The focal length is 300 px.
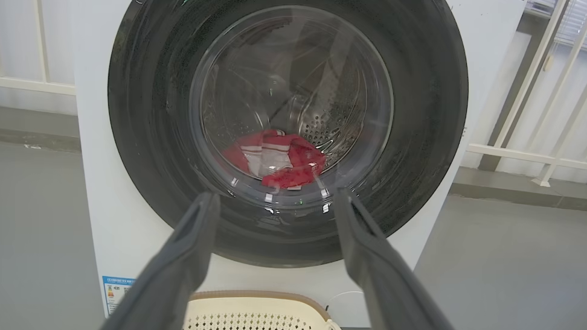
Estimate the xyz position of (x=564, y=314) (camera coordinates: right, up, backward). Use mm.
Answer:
(726, -401, -789)

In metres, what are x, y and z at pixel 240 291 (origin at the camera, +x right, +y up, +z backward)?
(-0.093, -0.218, -0.518)

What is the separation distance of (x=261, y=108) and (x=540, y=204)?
61.66 inches

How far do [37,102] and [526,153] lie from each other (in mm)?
2036

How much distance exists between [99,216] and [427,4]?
0.528m

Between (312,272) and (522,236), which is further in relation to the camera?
(522,236)

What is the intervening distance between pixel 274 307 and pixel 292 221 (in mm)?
177

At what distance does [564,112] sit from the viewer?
1219 millimetres

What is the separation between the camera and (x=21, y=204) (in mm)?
743

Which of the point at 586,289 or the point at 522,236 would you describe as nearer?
the point at 586,289

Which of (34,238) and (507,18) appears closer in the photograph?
(507,18)

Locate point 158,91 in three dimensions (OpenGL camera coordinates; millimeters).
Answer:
(-171, 93, -359)

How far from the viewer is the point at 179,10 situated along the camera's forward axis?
313 mm

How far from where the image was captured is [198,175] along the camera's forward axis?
424 millimetres

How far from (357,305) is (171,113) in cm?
48.5

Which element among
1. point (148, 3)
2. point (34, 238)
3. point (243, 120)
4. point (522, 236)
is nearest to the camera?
point (148, 3)

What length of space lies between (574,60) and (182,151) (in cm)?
148.2

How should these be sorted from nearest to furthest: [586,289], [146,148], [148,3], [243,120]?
1. [148,3]
2. [146,148]
3. [243,120]
4. [586,289]

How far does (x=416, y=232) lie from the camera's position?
1.704 ft

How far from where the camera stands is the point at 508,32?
39.1 cm

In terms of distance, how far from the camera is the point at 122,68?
0.326m

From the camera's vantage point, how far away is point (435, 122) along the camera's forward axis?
39.8 cm

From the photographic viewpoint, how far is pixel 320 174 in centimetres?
51.6
